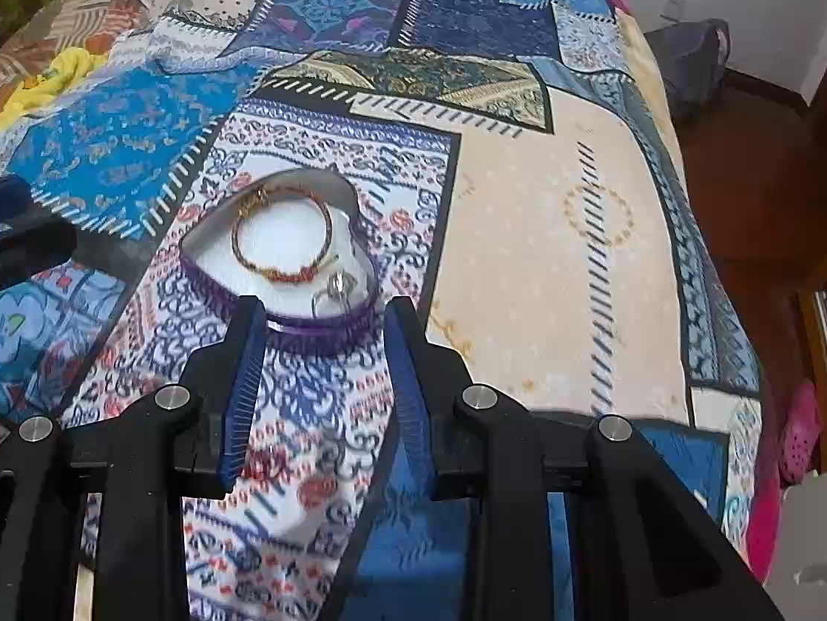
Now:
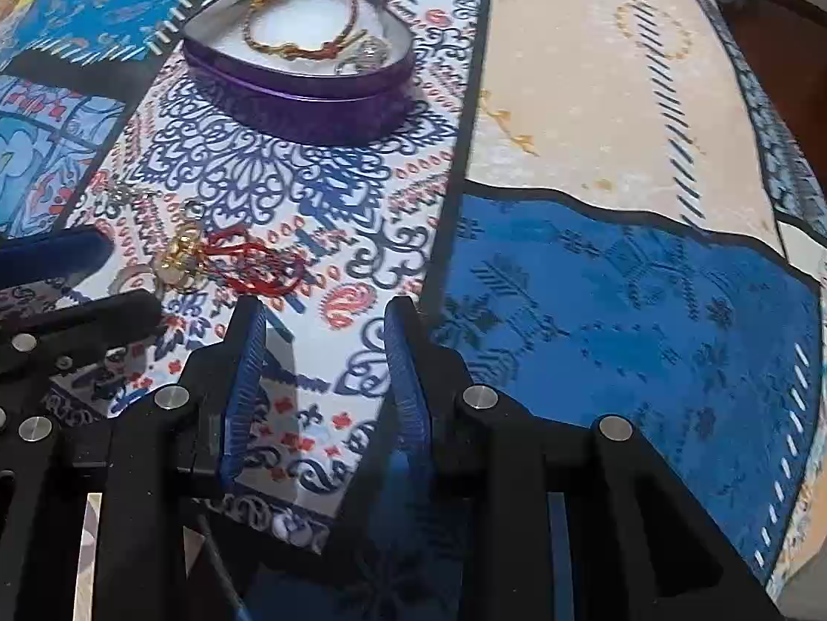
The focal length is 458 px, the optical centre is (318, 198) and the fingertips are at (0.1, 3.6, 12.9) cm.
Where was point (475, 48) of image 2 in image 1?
[431, 255]
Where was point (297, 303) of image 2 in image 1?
[279, 487]
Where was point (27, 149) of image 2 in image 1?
[38, 314]
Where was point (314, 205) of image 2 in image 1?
[291, 411]
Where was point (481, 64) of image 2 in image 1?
[435, 272]
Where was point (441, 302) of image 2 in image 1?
[385, 491]
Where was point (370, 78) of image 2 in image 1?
[339, 316]
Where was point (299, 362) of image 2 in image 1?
[281, 530]
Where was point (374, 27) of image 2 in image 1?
[345, 250]
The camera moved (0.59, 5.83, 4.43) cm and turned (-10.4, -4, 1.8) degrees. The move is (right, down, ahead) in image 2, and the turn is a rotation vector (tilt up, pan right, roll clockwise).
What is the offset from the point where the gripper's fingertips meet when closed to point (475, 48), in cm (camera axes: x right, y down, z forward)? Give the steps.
In image 1: (431, 255)
Lens distortion: too large to triangulate
Depth ≈ 20.9 cm
Right of the camera ≈ 7.8 cm
Down from the camera ≈ -7.4 cm
Offset = (right, down, depth) - fingertips = (7.8, -7.4, 20.9) - (0.1, 3.6, 12.9) = (7.7, -11.0, 8.0) cm
Would the fingertips close on that exact spot? no
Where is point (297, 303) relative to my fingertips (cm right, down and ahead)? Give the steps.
In image 1: (279, 487)
Lens distortion: too large to triangulate
Depth ≈ 14.1 cm
Right of the camera = (x - centre x) × depth / focal length = (297 - 318) × 14.1 / 458 = -0.6 cm
Down from the camera = (y - centre y) × depth / focal length = (303 - 198) × 14.1 / 458 = 3.2 cm
Offset = (right, down, depth) - fingertips = (-0.6, 3.2, 14.1) - (0.1, 3.6, 12.9) = (-0.7, -0.4, 1.2) cm
Would the fingertips close on that exact spot? maybe
